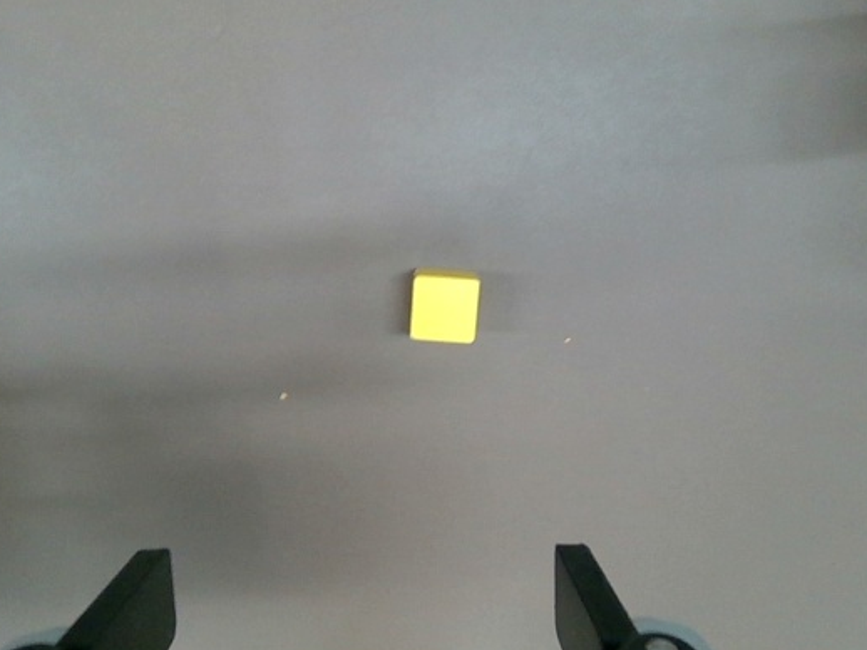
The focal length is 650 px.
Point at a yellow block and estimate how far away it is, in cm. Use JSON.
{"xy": [446, 305], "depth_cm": 49.6}
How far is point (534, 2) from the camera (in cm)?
48.7
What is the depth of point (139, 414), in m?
0.564
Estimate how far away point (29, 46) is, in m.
0.499
